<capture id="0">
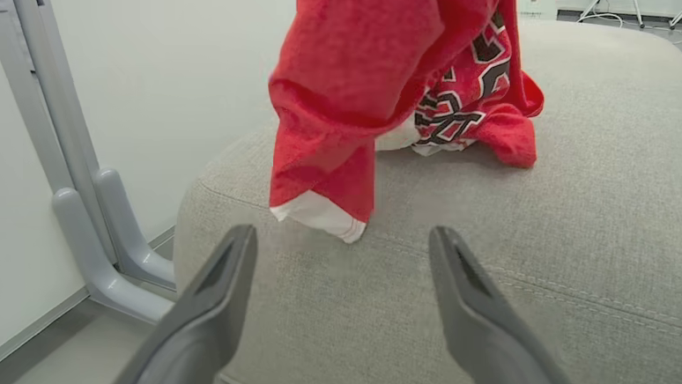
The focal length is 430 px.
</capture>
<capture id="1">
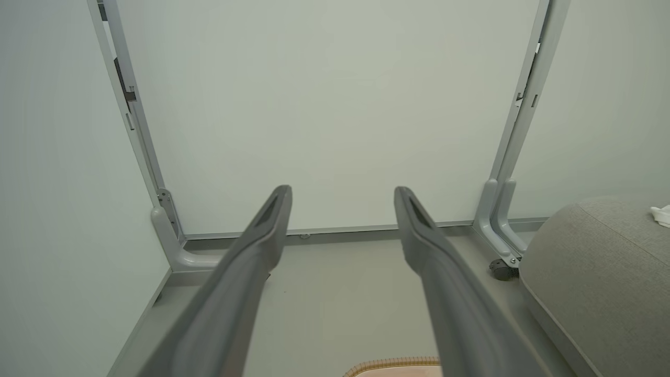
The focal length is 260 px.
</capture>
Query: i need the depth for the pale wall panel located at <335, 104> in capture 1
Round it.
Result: 64 cm.
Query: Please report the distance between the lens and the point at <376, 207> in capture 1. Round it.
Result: Roughly 79 cm from the viewpoint.
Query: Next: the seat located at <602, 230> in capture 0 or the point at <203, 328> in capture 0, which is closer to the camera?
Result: The nearer one is the point at <203, 328> in capture 0.
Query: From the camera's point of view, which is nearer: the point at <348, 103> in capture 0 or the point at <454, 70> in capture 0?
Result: The point at <348, 103> in capture 0 is nearer the lens.
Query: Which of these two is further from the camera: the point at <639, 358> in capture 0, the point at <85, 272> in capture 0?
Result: The point at <85, 272> in capture 0 is deeper.
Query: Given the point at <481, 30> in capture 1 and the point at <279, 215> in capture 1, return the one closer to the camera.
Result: The closer one is the point at <279, 215> in capture 1.
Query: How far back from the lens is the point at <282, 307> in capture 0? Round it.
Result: The camera is 36 cm from the point at <282, 307> in capture 0.
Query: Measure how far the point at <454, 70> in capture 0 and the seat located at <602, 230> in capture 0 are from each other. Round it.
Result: It's about 16 cm.
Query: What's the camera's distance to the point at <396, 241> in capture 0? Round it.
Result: The camera is 32 cm from the point at <396, 241> in capture 0.
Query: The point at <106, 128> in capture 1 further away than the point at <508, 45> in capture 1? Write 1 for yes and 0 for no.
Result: 0
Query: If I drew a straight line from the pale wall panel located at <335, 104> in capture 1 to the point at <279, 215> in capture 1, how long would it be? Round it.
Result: About 59 cm.
